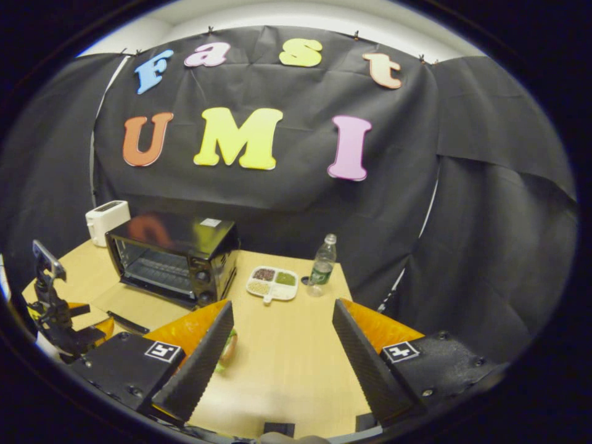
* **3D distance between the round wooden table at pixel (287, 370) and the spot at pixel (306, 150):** 76.5 centimeters.
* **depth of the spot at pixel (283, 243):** 83.0 centimeters.
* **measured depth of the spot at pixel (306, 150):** 70.1 centimeters.
